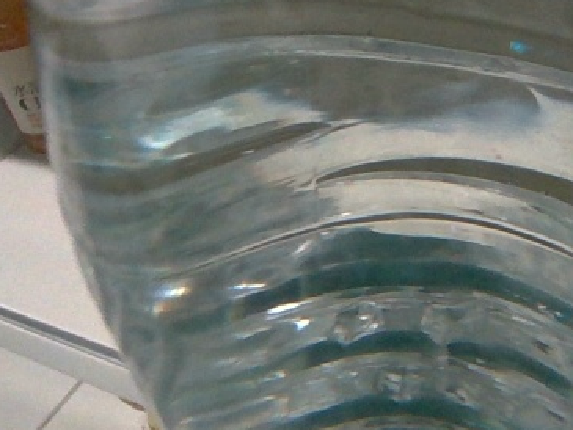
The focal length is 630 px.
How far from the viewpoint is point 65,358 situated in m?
0.43

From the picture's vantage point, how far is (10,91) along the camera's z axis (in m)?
0.56

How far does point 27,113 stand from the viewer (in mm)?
573

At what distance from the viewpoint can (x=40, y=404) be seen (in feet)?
2.51

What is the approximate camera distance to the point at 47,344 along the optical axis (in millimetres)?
433

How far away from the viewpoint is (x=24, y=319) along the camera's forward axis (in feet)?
1.47
